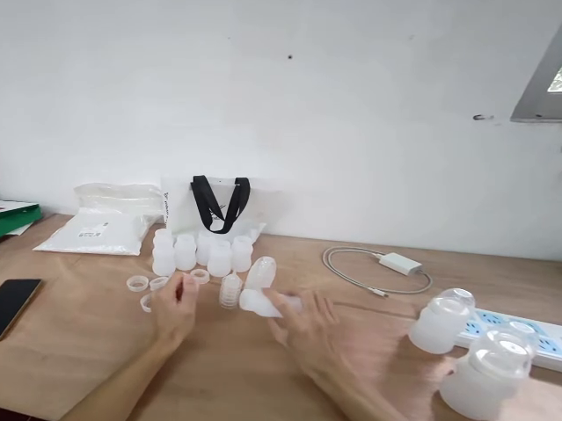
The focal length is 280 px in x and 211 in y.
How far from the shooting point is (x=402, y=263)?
0.793 meters

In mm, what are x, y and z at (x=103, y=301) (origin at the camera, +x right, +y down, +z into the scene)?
(-332, 240, 483)

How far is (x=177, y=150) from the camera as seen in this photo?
703 millimetres

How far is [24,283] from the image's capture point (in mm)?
470

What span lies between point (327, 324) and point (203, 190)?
362 mm

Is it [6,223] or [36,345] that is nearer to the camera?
[36,345]

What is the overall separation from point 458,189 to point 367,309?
47.3 centimetres

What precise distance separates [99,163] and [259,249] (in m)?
0.560

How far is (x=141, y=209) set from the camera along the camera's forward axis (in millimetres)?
783

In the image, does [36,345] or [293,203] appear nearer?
[36,345]

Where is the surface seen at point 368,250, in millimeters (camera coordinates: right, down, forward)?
(212, 137, 874)

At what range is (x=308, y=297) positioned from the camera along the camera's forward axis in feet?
1.426

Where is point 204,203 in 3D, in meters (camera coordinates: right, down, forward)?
(-0.158, -0.017, 0.587)

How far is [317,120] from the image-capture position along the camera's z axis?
73.2 cm

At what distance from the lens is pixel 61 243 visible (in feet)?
1.934

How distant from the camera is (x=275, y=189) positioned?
0.807m

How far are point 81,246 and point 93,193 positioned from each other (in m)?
0.260

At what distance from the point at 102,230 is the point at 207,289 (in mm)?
334

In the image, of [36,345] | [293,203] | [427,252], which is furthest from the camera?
[427,252]

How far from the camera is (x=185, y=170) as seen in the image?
0.726 m

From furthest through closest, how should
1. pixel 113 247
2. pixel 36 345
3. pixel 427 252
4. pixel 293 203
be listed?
pixel 427 252, pixel 293 203, pixel 113 247, pixel 36 345

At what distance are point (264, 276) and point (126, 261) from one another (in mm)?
339
